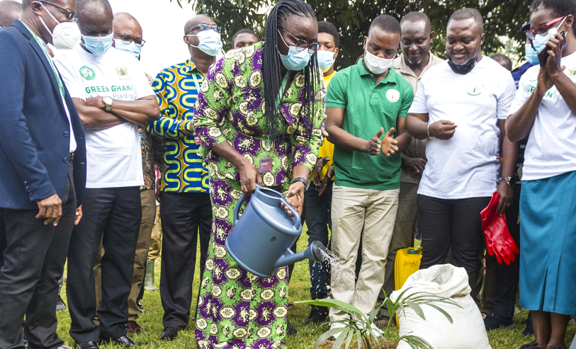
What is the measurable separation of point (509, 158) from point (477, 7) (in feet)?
22.2

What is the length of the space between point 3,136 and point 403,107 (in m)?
2.76

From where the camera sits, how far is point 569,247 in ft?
10.5

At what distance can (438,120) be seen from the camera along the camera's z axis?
13.2 feet

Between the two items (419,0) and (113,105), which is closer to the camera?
(113,105)

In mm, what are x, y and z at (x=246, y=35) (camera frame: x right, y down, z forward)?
(-366, -1246, 5162)

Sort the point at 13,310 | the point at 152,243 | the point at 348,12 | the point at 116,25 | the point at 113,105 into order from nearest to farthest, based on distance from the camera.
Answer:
the point at 13,310
the point at 113,105
the point at 116,25
the point at 152,243
the point at 348,12

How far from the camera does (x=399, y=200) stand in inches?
184

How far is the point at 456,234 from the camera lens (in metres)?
4.01

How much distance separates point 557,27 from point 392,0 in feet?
27.4

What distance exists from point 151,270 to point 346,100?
3069 millimetres

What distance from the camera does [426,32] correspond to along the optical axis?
4831 millimetres

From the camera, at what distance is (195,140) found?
4.10 m

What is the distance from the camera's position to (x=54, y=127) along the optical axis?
3.23 m

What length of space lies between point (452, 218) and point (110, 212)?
7.77 ft

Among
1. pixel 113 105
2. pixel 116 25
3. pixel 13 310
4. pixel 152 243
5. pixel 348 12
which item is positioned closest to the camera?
pixel 13 310

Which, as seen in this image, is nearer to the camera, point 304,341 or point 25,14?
point 25,14

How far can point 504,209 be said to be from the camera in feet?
12.6

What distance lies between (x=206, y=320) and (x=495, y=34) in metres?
8.28

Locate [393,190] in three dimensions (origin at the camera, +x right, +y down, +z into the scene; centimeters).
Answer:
(80, 12, 432)

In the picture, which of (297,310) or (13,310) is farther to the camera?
(297,310)

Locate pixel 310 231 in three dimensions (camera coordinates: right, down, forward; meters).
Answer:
(0.19, 0.48, 4.80)

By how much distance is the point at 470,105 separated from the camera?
157 inches
